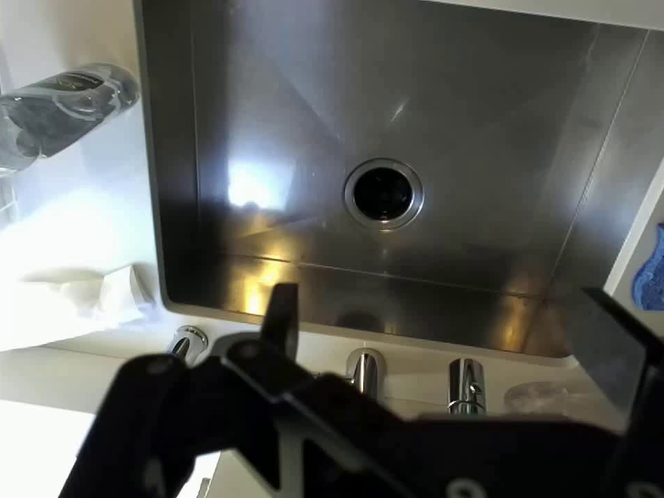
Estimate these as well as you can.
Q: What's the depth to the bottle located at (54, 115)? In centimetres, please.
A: 43.1 centimeters
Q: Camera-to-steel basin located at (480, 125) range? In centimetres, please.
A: 69.3 centimeters
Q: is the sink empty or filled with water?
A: empty
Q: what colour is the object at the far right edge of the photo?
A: it's blue.
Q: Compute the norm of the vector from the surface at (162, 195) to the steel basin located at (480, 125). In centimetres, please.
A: 42.9 centimeters
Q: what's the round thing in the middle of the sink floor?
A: a drain
